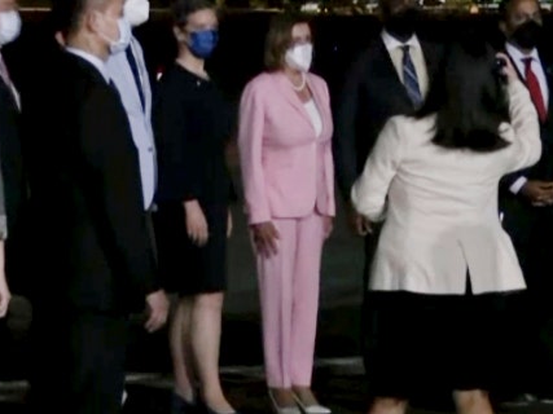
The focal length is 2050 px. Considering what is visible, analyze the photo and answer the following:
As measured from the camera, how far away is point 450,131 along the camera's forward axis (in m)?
7.61

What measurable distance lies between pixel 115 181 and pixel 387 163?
122 centimetres

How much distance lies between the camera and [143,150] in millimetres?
8637

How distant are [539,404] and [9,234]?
312cm

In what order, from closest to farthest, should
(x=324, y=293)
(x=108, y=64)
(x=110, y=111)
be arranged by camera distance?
(x=110, y=111) → (x=108, y=64) → (x=324, y=293)

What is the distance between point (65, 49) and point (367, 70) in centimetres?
272

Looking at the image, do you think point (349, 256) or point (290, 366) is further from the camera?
point (349, 256)

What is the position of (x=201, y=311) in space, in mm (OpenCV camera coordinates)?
(-339, 471, 9237)

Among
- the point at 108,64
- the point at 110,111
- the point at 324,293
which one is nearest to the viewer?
the point at 110,111

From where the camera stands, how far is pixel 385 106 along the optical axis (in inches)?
374

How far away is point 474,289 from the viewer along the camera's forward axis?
25.5ft

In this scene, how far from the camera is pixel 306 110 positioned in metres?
9.37

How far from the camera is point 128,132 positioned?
6968mm

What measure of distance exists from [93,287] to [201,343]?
2.22 metres

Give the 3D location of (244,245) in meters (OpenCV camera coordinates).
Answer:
(-0.25, 0.30, 15.88)

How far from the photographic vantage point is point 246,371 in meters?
10.7

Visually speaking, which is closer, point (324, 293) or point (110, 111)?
point (110, 111)

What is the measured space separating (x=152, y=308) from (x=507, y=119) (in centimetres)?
163

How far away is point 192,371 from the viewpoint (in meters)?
9.47

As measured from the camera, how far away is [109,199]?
6898 mm

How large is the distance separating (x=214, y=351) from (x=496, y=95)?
218cm

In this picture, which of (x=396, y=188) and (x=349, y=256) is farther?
(x=349, y=256)

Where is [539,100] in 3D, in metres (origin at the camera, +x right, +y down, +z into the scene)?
(1.24, -0.51, 9.66)
